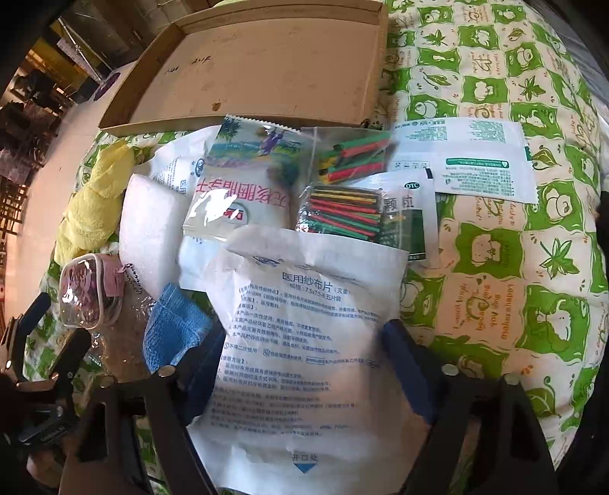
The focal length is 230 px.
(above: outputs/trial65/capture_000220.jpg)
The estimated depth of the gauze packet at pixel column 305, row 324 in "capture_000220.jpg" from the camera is 9.2 cm.
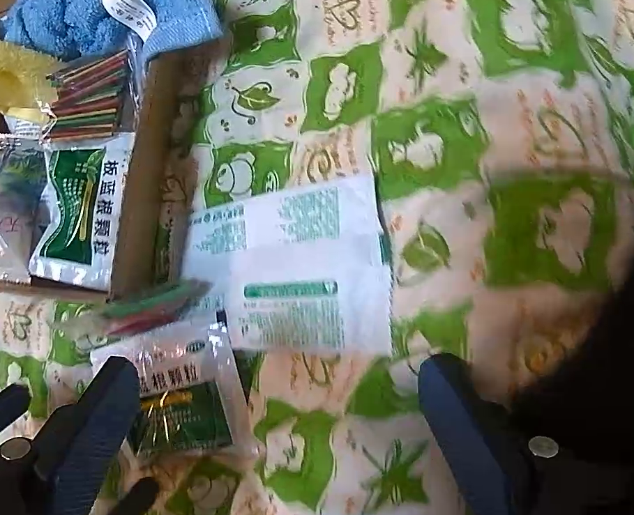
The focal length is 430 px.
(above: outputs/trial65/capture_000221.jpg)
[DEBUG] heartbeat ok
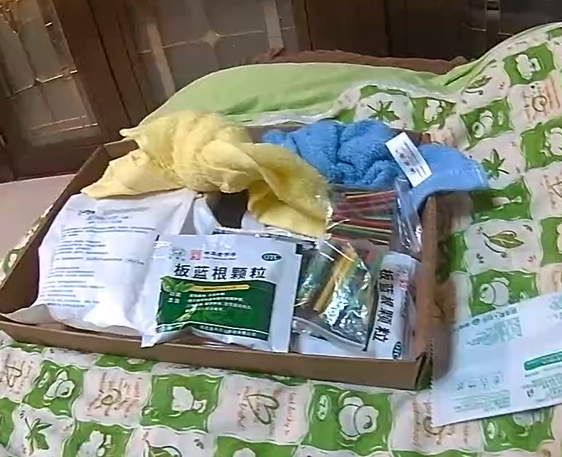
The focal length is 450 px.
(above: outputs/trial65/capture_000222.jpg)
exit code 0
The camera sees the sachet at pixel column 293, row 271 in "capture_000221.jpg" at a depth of 16.8 cm.
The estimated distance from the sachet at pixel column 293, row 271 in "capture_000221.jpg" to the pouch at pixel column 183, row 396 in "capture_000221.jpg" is 7.9 cm.
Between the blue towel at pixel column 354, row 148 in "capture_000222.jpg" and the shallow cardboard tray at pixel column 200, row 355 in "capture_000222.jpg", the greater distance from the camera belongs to the blue towel.
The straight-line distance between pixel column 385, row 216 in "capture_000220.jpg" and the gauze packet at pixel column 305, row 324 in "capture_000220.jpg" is 8.3 cm.
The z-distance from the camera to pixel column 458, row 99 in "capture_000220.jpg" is 13.6 cm.
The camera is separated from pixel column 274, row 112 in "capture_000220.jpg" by 16.7 cm.
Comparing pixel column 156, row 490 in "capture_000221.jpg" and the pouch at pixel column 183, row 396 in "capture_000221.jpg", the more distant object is the pouch at pixel column 183, row 396 in "capture_000221.jpg".
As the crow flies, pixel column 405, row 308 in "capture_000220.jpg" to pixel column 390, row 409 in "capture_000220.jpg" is 6.1 cm.
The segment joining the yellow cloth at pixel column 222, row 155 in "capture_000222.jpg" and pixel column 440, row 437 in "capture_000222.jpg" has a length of 20.0 cm.
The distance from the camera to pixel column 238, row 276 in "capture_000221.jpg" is 18.5 cm.
